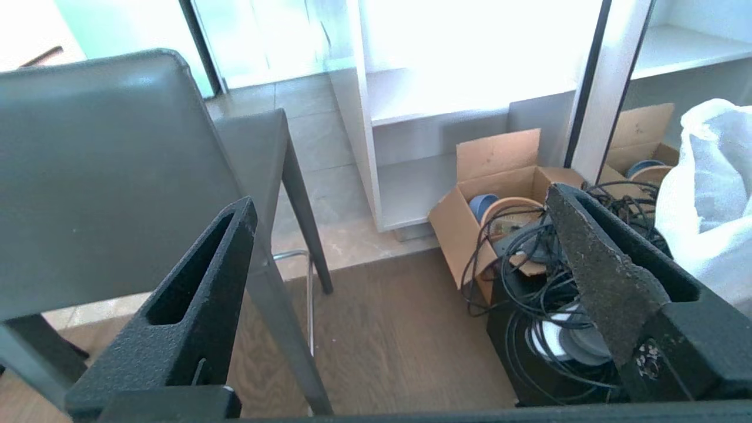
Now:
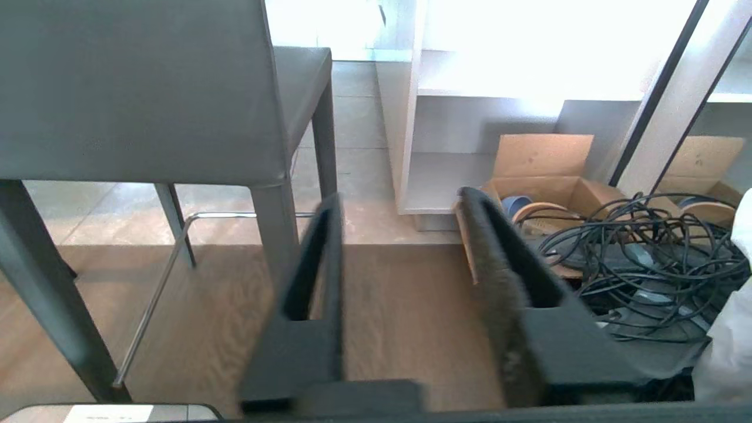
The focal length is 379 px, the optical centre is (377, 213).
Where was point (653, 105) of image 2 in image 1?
[586, 93]
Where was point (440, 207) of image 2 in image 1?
[415, 218]
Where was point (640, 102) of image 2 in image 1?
[575, 91]
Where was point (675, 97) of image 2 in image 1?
[603, 84]
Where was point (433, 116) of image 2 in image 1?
[393, 130]
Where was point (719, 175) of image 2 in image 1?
[659, 138]
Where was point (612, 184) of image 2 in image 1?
[566, 166]
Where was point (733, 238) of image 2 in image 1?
[656, 225]
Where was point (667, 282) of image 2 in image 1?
hidden
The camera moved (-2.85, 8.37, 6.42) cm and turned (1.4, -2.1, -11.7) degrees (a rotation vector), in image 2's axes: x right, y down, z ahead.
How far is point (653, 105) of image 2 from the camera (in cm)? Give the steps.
Same point in image 1: (586, 93)
Lens distortion: small
Corrected for the turn = (586, 93) rotated by (-1.4, 2.1, 11.7) degrees = (623, 147)
Parallax in y = 147 - 105 = 42 px
Pixels from centre = 147 - 213 = -66 px
Depth = (focal length × move down - pixels from centre × move ahead) / parallax = (379 × 8.37 - (-66) × 6.42) / 42 = (3172.23 - (-423.72)) / 42 = 3595.95 / 42 = 85.6 cm
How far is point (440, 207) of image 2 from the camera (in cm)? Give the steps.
Same point in image 1: (415, 218)
Lens distortion: small
Corrected for the turn = (415, 218) rotated by (-1.4, 2.1, 11.7) degrees = (426, 236)
Parallax in y = 236 - 207 = 29 px
Pixels from centre = 236 - 213 = 23 px
Depth = (focal length × move down - pixels from centre × move ahead) / parallax = (379 × 8.37 - 23 × 6.42) / 29 = (3172.23 - 147.66) / 29 = 3024.57 / 29 = 104.3 cm
